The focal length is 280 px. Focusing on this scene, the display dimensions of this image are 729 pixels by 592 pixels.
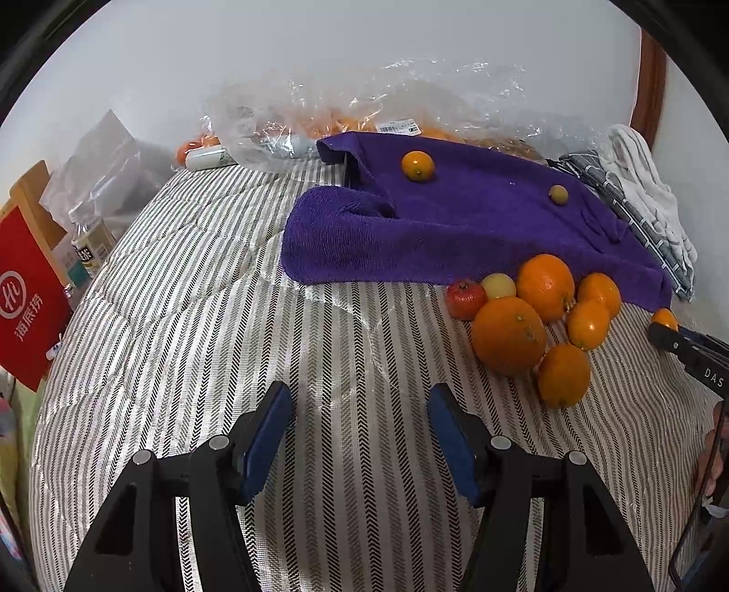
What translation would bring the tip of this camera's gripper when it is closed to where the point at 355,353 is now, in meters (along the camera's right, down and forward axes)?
(-0.002, -0.017, 0.006)

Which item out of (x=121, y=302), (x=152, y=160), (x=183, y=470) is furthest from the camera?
(x=152, y=160)

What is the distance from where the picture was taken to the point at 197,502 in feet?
0.16

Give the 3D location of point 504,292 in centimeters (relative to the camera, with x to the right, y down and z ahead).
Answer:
(8.2, -1.3, 14.5)

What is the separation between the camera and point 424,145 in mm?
270

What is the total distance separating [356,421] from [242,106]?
15.19 inches

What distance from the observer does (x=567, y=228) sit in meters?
0.23

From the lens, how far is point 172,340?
134 millimetres

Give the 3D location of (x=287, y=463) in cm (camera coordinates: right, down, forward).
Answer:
(-3.0, 6.1, 10.1)

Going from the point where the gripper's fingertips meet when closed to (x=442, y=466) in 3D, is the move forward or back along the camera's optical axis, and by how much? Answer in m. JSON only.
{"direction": "back", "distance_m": 0.028}

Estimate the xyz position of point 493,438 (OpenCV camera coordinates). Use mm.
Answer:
(41, 38, 74)

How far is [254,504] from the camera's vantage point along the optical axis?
8.8cm

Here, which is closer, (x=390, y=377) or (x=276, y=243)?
(x=390, y=377)

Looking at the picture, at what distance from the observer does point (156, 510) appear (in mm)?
44

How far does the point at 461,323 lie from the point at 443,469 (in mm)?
81

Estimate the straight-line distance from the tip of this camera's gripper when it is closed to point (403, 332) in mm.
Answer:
38

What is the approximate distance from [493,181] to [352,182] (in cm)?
18.1

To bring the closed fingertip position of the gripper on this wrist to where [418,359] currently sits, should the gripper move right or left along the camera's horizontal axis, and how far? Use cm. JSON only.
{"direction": "right", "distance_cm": 2.9}

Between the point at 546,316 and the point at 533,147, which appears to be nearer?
the point at 546,316

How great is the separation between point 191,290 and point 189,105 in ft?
1.40

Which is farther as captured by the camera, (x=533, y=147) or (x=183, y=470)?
(x=533, y=147)

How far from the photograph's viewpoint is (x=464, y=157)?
276mm

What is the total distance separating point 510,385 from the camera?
0.13m

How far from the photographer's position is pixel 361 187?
219mm

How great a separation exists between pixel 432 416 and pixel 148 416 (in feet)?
0.45

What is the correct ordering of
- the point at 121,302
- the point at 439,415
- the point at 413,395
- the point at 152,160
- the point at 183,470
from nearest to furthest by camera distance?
the point at 183,470
the point at 439,415
the point at 413,395
the point at 121,302
the point at 152,160
